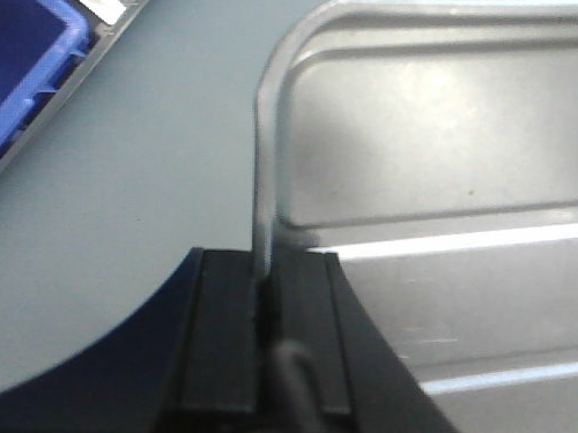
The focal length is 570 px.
In this image, the depth of the point at (474,121) is roughly 0.160 metres.
The point at (357,171) has a depth from the camera of 0.154 metres.
By my estimate, the point at (416,143) is 0.159 metres from the camera.
The camera is separated from the point at (481,158) by 0.164 metres.
In the real scene, the point at (481,158) and the point at (357,171) are separated by 0.037 metres, point to point.
